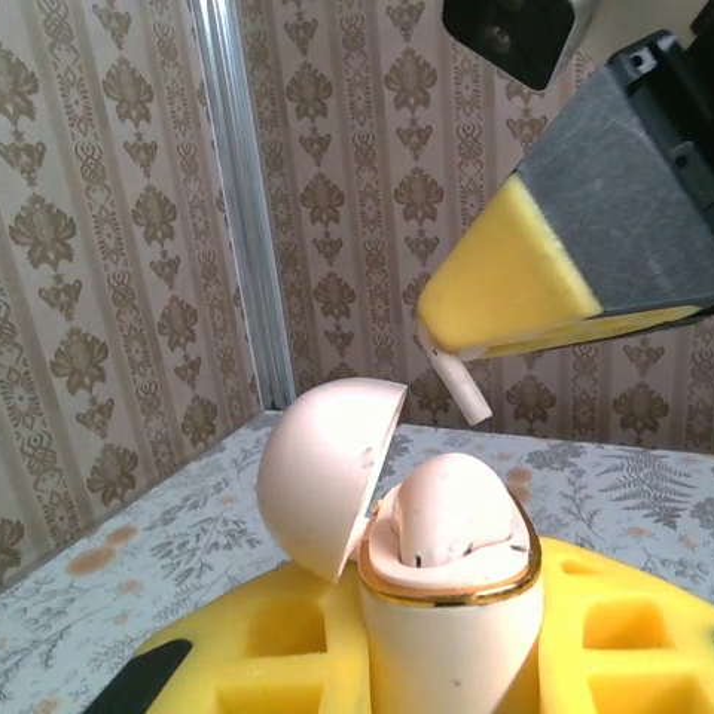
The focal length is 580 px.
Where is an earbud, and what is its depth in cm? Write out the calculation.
Pixel: (452, 505)
Edge pixels: (396, 528), (502, 486)
Size in the image = sqrt((502 - 396)^2 + (528 - 486)^2) = 114 px
Real size ≈ 1.4 cm
Distance = focal length * real size / size in the image = 580 * 1.4 / 114 = 7.1 cm
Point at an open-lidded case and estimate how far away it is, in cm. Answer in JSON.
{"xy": [432, 606], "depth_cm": 5.7}
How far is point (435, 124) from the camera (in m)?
0.703
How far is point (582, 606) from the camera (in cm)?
6.7
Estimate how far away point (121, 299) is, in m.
0.654
